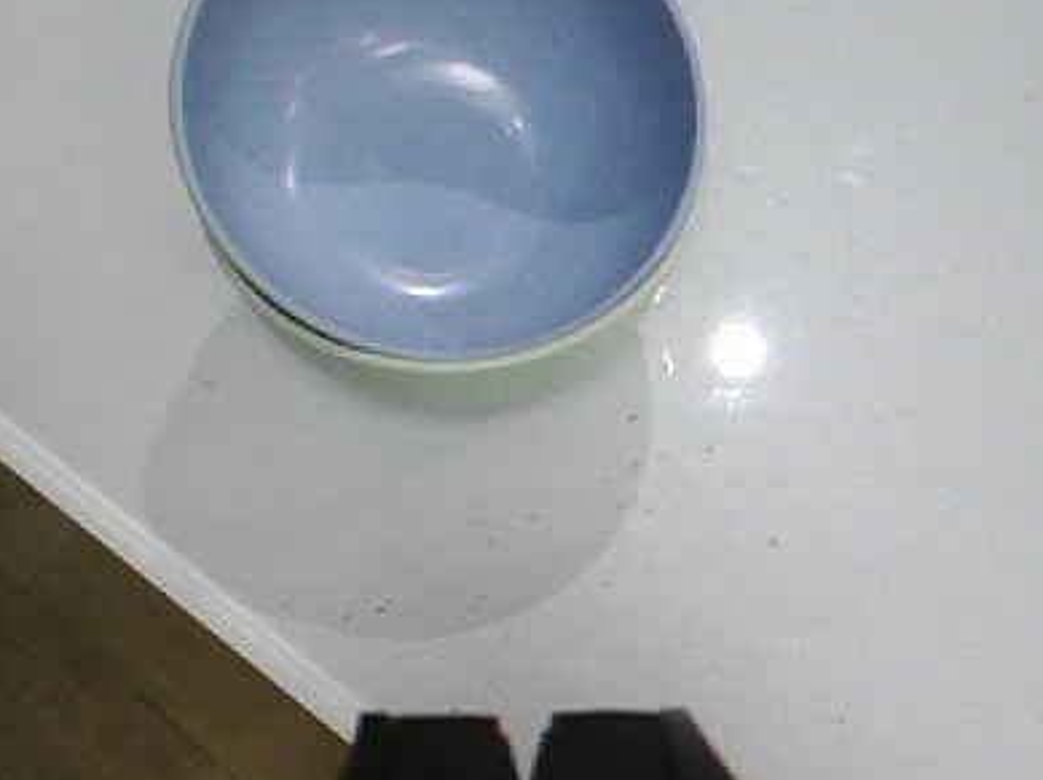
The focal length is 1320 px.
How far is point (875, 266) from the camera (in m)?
0.397
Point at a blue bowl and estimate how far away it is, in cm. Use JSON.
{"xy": [435, 84], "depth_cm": 39.0}
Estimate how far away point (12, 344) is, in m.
0.389
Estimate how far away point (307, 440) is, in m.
0.372
